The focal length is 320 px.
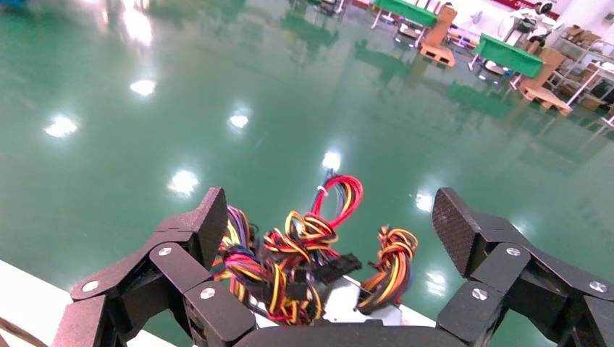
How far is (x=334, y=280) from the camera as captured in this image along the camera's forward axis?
29.5cm

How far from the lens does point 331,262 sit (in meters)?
0.298

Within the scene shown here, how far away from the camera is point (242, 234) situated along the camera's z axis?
29.8cm

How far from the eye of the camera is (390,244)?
331 millimetres

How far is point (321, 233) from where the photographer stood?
0.300 m
